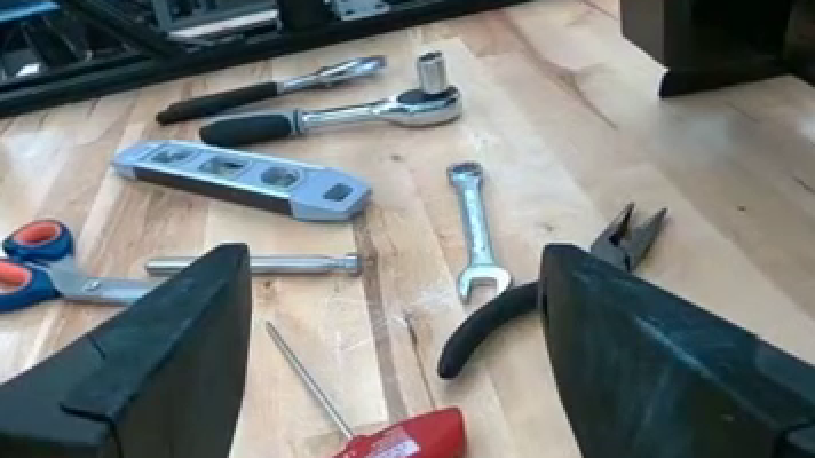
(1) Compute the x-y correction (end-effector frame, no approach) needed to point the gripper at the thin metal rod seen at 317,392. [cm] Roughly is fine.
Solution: 2 cm to the left, 15 cm down
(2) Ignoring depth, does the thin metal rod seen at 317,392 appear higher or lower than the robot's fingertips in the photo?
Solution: Lower
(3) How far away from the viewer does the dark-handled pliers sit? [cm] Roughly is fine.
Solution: 35 cm
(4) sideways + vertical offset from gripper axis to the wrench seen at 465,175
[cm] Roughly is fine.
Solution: 7 cm to the right, 12 cm down
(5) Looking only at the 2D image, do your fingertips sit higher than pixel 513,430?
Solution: Yes
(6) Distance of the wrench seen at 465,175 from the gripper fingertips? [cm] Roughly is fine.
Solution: 34 cm
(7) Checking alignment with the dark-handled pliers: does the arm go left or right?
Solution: Right
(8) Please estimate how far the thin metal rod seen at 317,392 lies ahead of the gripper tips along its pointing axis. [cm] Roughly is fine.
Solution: 16 cm
